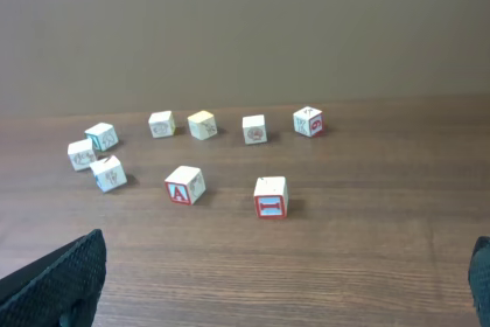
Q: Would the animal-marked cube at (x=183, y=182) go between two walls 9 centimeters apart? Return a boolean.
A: True
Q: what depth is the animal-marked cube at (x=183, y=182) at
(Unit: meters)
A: 0.407 meters.
